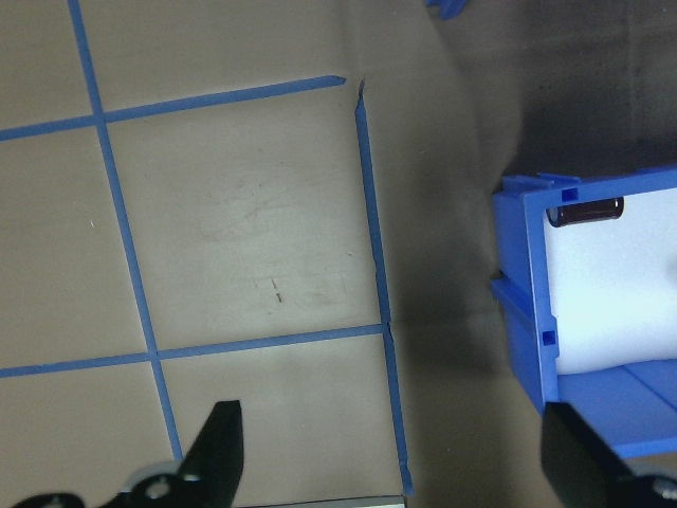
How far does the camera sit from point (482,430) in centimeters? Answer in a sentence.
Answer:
Point (482,430) appears at a camera distance of 50.2 cm.
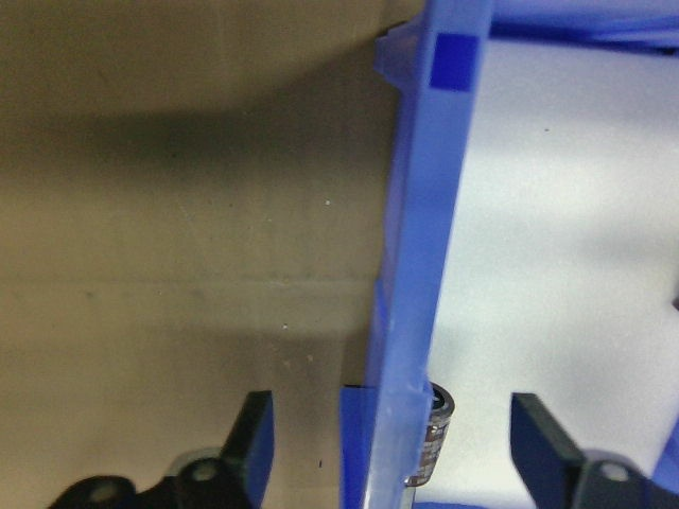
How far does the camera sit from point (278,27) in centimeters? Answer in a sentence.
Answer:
Point (278,27) appears at a camera distance of 22.0 cm.
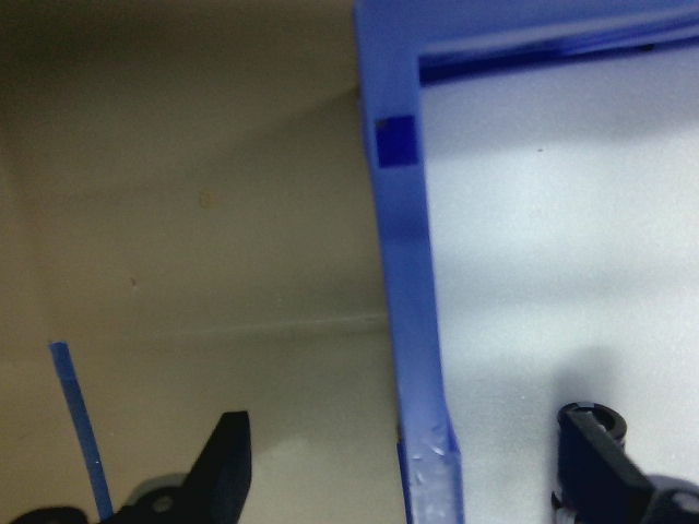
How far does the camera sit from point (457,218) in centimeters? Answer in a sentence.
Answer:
Point (457,218) appears at a camera distance of 21.4 cm.
